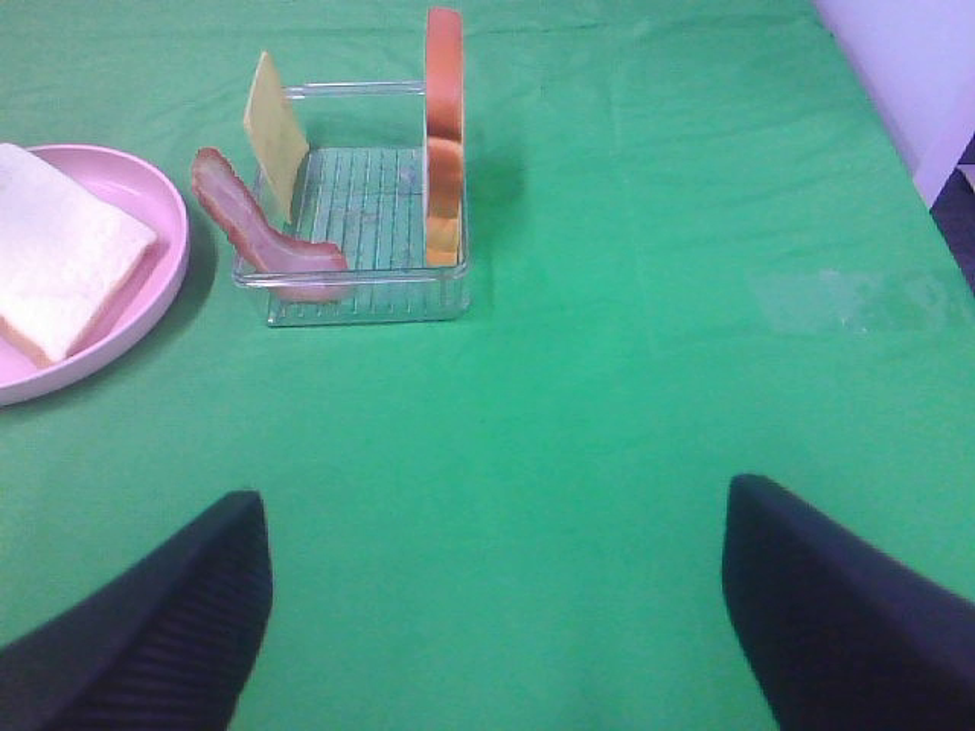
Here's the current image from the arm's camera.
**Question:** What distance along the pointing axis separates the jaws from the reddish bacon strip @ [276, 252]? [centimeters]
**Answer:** ~33.7 cm

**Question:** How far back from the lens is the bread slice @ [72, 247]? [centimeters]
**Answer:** ~46.4 cm

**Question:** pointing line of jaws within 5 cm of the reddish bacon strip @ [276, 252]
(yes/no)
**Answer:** no

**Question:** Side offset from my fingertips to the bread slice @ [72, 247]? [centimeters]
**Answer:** left: 24.3 cm

